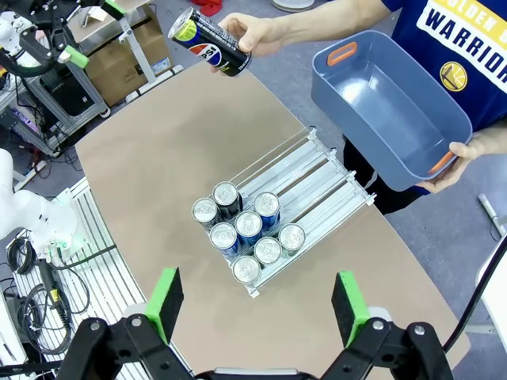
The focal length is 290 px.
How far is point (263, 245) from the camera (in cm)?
51.9
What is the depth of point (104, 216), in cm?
70.4
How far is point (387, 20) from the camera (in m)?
2.120
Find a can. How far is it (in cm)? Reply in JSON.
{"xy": [223, 233], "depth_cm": 52.9}
